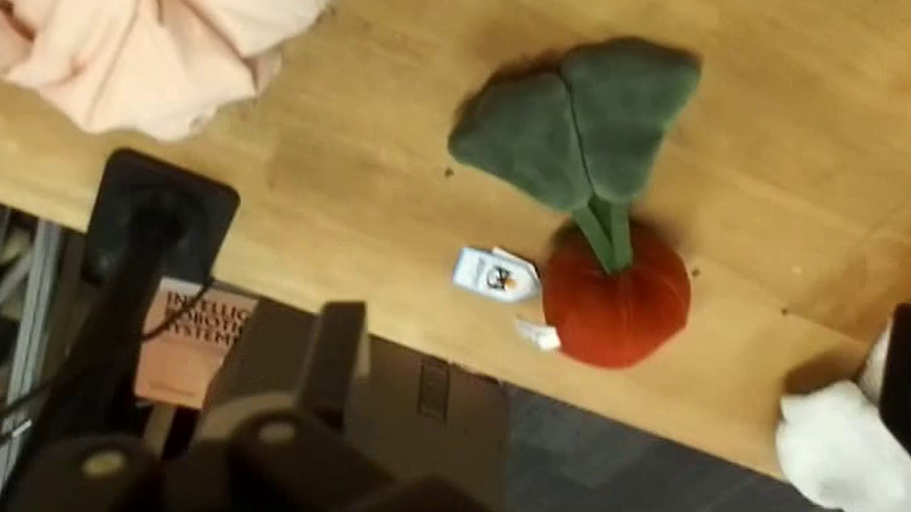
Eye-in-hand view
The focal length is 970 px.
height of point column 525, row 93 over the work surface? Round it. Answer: 2 centimeters.
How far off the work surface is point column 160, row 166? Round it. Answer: 0 centimeters.
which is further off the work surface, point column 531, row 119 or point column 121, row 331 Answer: Point column 121, row 331.
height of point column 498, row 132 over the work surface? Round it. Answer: 3 centimeters.
